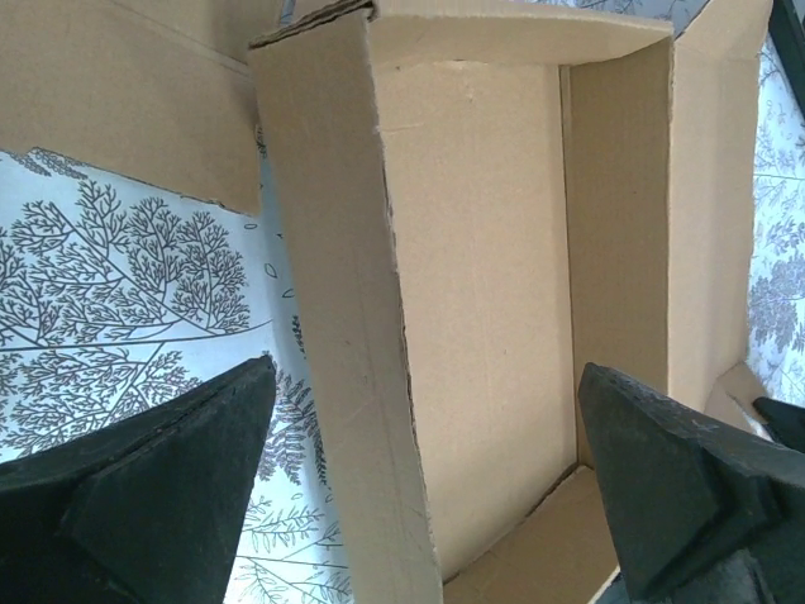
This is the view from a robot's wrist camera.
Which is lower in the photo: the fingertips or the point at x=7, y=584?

the point at x=7, y=584

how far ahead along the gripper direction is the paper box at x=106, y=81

0.07 m

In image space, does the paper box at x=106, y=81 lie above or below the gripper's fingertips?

above

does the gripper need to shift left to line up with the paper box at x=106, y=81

yes

